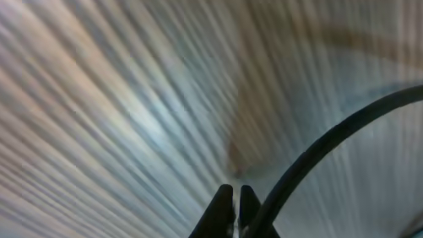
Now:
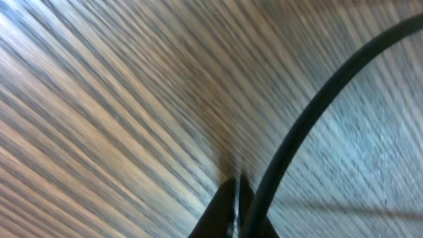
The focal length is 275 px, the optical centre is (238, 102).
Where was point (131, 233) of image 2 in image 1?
[155, 225]
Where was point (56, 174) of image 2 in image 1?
[110, 184]
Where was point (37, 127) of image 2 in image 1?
[110, 154]
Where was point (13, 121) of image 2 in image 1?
[90, 147]
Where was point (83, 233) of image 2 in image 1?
[112, 220]
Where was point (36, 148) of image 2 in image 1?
[101, 166]
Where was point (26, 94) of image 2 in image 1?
[113, 133]
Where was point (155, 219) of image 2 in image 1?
[181, 220]
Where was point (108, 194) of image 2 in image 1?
[150, 201]
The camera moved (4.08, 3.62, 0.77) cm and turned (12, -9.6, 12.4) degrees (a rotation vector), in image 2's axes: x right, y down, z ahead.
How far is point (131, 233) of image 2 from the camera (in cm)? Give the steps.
In image 1: (155, 225)
Lens distortion: small
With the camera's turn undone = (155, 225) rotated by (-12, 9.6, -12.4) degrees = (233, 309)
Shift in x = 233 - 131 = 102 px
Pixels from centre = 233 - 238 = -5 px
Depth = (focal length * move right - pixels from centre * move ahead) / shift = (275 * 4.08 - (-5) * 0.77) / 102 = (1122 - (-3.85)) / 102 = 1125.85 / 102 = 11.0 cm
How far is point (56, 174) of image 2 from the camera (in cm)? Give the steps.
In image 1: (110, 184)
Lens distortion: small
With the camera's turn undone = (110, 184) rotated by (-12, 9.6, -12.4) degrees = (180, 267)
Shift in x = 180 - 56 = 124 px
Pixels from centre = 180 - 238 = -58 px
Depth = (focal length * move right - pixels from centre * move ahead) / shift = (275 * 4.08 - (-58) * 0.77) / 124 = (1122 - (-44.66)) / 124 = 1166.66 / 124 = 9.4 cm
